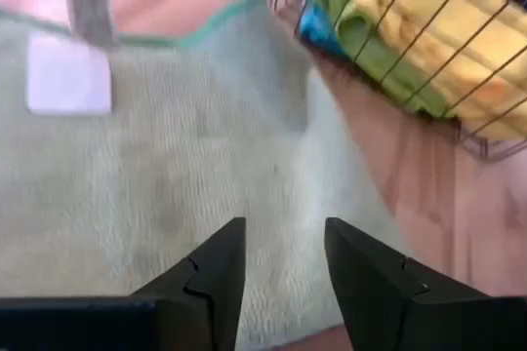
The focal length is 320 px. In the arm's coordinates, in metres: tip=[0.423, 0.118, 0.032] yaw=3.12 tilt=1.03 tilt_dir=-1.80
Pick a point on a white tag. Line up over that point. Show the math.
White tag: at (68, 78)
Where the gripper would land: (250, 279)
Error right in the image ≈ -0.110 m
Error up in the image ≈ 0.102 m
Image right, in the arm's axes = (cos(yaw), sin(yaw)) = (cos(3.12), sin(3.12)) = (-1.000, 0.022)
Image up, in the arm's axes = (-sin(yaw), cos(yaw)) = (-0.022, -1.000)
Move = error right × image right + error up × image up = -0.110 × (-1.000, 0.022) + 0.102 × (-0.022, -1.000) = (0.108, -0.104) m
New position = tip + move = (0.423, 0.118) + (0.108, -0.104) = (0.531, 0.014) m
Distance to move = √(0.108² + (-0.104)²) = 0.150 m
Lined up to begin with (within 0.02 m)? 0.150 ≥ 0.02, so no
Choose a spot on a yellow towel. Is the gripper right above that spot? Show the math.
Yellow towel: at (487, 108)
Where the gripper would land: (250, 279)
Error right in the image ≈ 0.179 m
Error up in the image ≈ 0.140 m
Image right, in the arm's axes = (cos(yaw), sin(yaw)) = (cos(3.12), sin(3.12)) = (-1.000, 0.022)
Image up, in the arm's axes = (-sin(yaw), cos(yaw)) = (-0.022, -1.000)
Move = error right × image right + error up × image up = 0.179 × (-1.000, 0.022) + 0.140 × (-0.022, -1.000) = (-0.182, -0.136) m
New position = tip + move = (0.423, 0.118) + (-0.182, -0.136) = (0.241, -0.018) m
Distance to move = √((-0.182)² + (-0.136)²) = 0.227 m
Lined up (within 0.02 m)? 0.227 ≥ 0.02, so no
